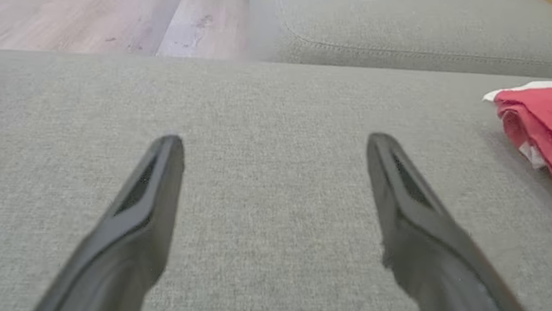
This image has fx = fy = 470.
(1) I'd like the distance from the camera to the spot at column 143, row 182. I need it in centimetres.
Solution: It's roughly 9.2 centimeters from the lens.
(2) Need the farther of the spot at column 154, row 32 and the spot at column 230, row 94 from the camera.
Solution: The spot at column 154, row 32 is the farther one.
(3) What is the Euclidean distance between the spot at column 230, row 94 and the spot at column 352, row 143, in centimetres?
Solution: Best guess: 10.5 centimeters.
